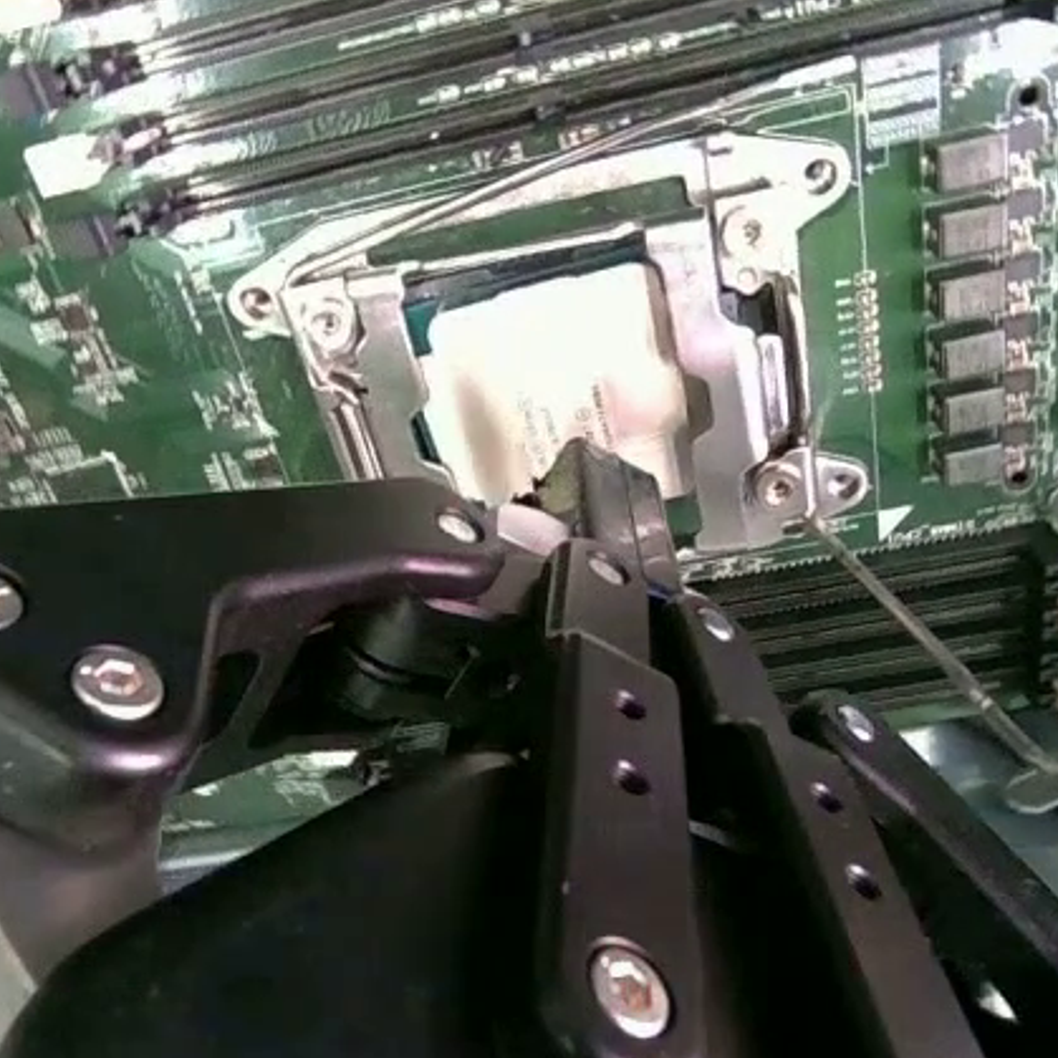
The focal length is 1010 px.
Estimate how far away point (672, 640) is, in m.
0.118
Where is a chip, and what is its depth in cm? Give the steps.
Position in the image: (965, 162)
Edges: (935, 170), (1006, 155)
Size in pixels = sqrt((1006 - 935)^2 + (170 - 155)^2) = 73 px
True size ≈ 1.1 cm
Depth = focal length * true size / size in pixels = 1010 * 1.1 / 73 = 15.2 cm
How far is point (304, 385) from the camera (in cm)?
17.8
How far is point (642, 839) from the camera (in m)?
0.075
